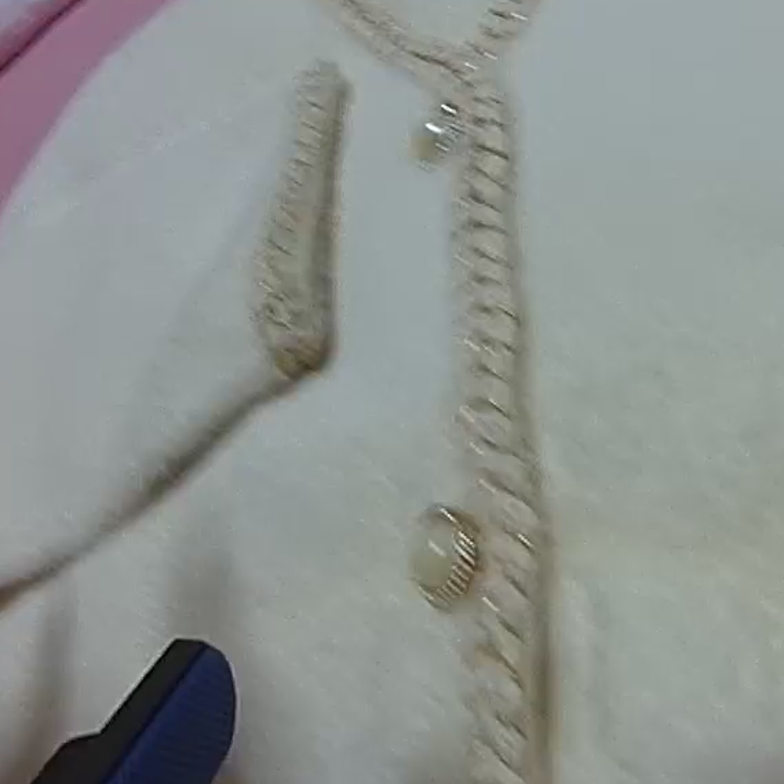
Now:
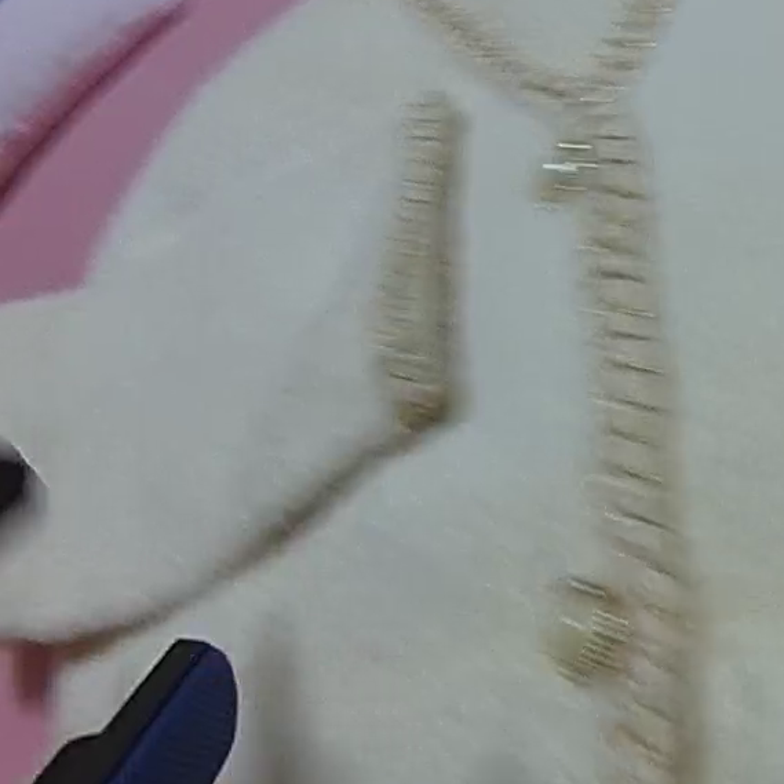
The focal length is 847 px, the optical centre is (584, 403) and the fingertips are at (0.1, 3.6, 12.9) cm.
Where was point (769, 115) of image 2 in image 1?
[635, 79]
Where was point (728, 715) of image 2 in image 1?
[579, 633]
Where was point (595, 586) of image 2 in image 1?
[460, 515]
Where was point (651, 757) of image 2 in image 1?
[510, 675]
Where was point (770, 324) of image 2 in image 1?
[625, 269]
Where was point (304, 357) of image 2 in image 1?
[191, 311]
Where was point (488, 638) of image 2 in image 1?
[361, 571]
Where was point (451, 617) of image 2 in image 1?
[325, 552]
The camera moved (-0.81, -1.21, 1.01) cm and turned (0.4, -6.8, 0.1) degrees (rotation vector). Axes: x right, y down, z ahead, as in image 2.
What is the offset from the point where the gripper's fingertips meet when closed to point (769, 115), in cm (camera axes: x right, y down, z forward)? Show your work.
Same point in image 1: (635, 79)
Lens distortion: large, but it has little effect on this depth
Without the rotation = (635, 79) rotated by (-0.4, 6.8, -0.1) degrees = (736, 81)
Shift in y = 81 − 115 = -34 px
Pixels from centre = 81 − 403 = -322 px
Depth = (focal length × move down − pixels from centre × move ahead) / shift = (847 × (-1.21) − (-322) × 1.01) / (-34) = (-1024.87 − (-325.22)) / (-34) = -699.65 / (-34) = 20.6 cm
Right of the camera ≈ 4.7 cm
Down from the camera ≈ -7.5 cm
Offset = (right, down, depth) − fingertips = (4.7, -7.5, 20.6) − (0.1, 3.6, 12.9) = (4.6, -11.1, 7.7) cm
Between the fingers? no
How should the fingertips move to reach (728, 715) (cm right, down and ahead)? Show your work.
Same point in image 1: (579, 633)
Lens distortion: too large to triangulate
Depth by eye ≈ 14.7 cm
Right of the camera ≈ 2.7 cm
Down from the camera ≈ 5.8 cm
Offset = (right, down, depth) − fingertips = (2.7, 5.8, 14.7) − (0.1, 3.6, 12.9) = (2.6, 2.2, 1.8) cm
Between the fingers? no
